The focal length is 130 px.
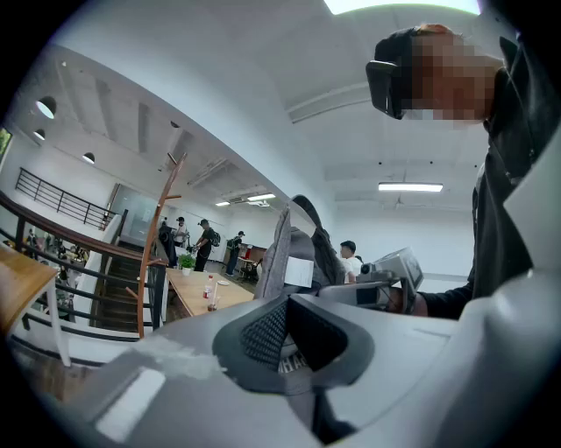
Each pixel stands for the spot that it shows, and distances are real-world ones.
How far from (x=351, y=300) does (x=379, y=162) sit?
2.64 meters

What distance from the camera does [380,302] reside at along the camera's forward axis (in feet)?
0.47

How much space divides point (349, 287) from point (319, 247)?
0.07 metres

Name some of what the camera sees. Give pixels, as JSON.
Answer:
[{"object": "wooden coat rack", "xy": [152, 235]}, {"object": "cap", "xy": [294, 249]}, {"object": "dark stair railing", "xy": [53, 227]}]

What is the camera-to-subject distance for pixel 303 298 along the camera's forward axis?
9.2 cm

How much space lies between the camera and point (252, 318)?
2.57 inches

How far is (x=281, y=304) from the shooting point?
0.09m

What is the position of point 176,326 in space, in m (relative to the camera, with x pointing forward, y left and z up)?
(0.047, 0.054, -0.053)

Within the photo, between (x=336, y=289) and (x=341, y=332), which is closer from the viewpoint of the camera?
(x=341, y=332)

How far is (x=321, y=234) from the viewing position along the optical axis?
0.20 m

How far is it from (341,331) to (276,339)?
5.1 cm

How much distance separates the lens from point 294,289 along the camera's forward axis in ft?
0.49

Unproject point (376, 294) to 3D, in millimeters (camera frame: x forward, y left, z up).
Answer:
(146, -129, -96)

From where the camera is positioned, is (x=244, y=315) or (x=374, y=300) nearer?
(x=244, y=315)

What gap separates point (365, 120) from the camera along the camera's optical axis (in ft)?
4.35

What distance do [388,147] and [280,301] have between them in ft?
8.17

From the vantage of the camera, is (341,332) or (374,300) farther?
(374,300)

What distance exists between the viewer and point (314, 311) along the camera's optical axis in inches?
2.86
